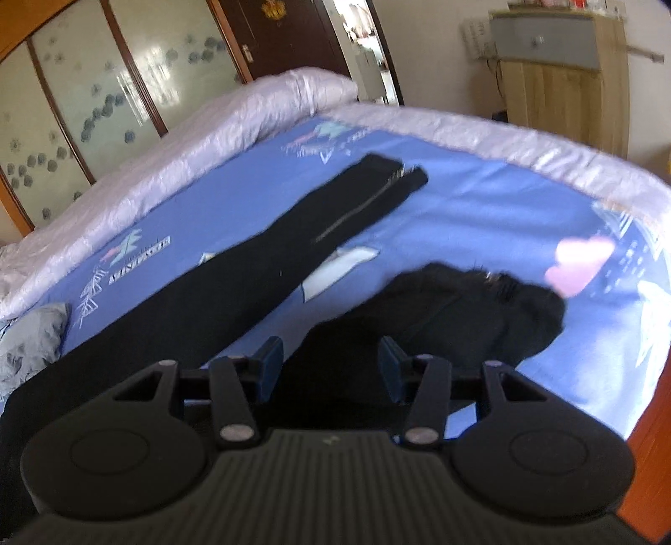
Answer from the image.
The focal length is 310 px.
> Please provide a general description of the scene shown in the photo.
A black garment is spread out on a bed covered with blue printed fabric, with a pale, shiny quilt along the far edges. A two-jawed black gripper is visible in the foreground. Behind the bed are sliding panels with a leaf-like pattern, a dark door and a small wood-toned cabinet with a grey drawer.
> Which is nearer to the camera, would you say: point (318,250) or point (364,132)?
Point (318,250).
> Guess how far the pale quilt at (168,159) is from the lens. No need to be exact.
The pale quilt at (168,159) sits about 90 cm away.
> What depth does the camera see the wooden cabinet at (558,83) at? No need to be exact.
It's 61 cm away.
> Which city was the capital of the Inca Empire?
Cusco
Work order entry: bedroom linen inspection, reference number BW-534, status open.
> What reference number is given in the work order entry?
BW-534
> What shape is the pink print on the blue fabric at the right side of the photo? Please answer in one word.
Heart
